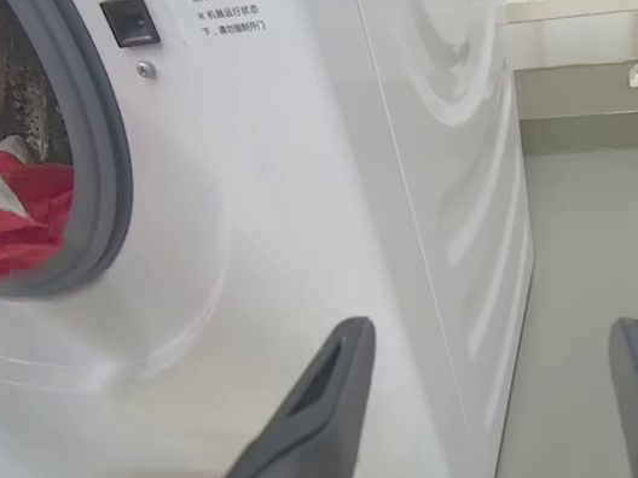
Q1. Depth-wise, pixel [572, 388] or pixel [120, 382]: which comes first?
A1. Pixel [120, 382]

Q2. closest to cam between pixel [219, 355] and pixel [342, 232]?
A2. Pixel [342, 232]

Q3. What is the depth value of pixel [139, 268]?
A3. 0.394 m

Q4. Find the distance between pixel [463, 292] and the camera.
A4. 0.413 m

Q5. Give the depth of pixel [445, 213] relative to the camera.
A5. 0.372 m

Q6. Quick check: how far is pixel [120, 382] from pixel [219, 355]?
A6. 0.104 m

